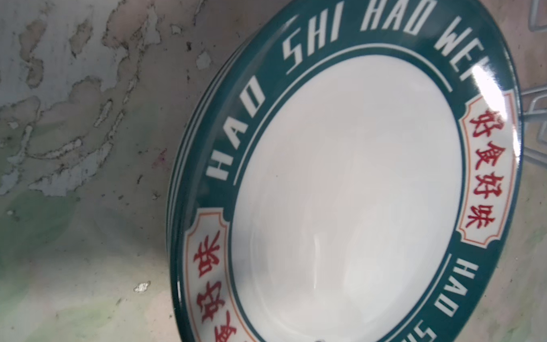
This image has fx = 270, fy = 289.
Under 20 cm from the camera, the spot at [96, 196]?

yes

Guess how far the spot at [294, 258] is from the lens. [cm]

about 14.0 cm

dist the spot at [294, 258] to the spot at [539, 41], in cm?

about 26.7 cm

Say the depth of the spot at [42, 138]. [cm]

about 10.0 cm

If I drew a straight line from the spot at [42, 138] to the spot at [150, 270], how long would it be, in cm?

about 7.3 cm

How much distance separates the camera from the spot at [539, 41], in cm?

about 25.7 cm

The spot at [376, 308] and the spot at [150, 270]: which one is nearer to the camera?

the spot at [150, 270]

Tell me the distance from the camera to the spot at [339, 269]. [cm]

about 15.6 cm

